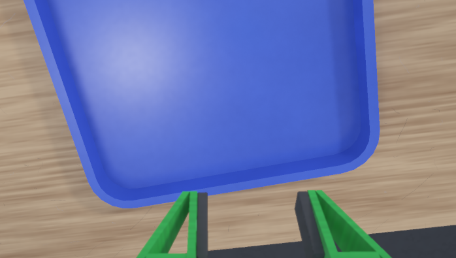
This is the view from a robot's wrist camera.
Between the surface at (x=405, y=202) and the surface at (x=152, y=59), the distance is 0.241 metres.
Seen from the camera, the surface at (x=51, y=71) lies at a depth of 0.275 metres.
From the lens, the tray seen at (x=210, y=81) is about 0.300 metres away.
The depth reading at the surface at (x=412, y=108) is 0.314 metres.
